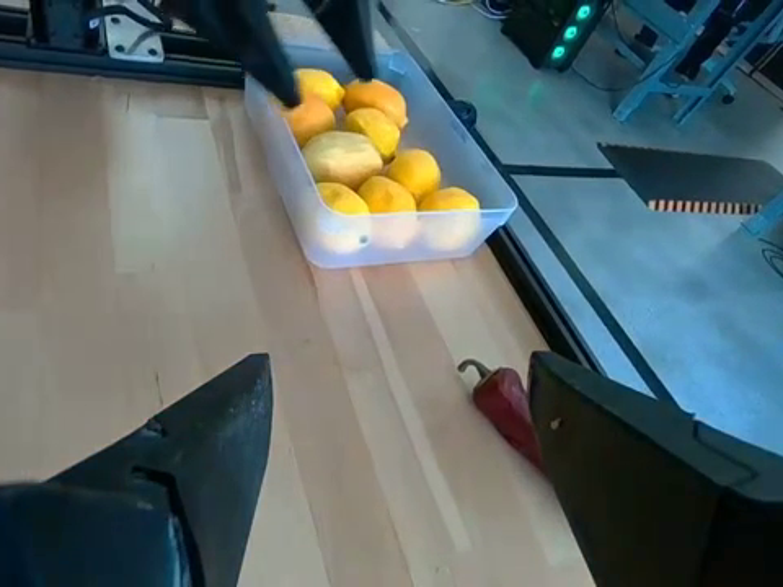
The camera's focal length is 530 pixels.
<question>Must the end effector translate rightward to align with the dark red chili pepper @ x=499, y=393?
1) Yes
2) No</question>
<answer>1</answer>
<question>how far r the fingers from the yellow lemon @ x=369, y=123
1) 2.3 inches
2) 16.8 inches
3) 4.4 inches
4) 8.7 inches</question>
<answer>2</answer>
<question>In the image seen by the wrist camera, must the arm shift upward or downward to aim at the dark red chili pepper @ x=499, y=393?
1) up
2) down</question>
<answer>2</answer>
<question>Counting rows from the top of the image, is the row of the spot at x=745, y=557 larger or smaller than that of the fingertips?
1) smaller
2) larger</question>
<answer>2</answer>
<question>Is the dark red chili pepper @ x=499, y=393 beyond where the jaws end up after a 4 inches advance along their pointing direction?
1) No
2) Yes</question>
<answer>2</answer>
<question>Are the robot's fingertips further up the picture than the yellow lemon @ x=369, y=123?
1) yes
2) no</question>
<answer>2</answer>
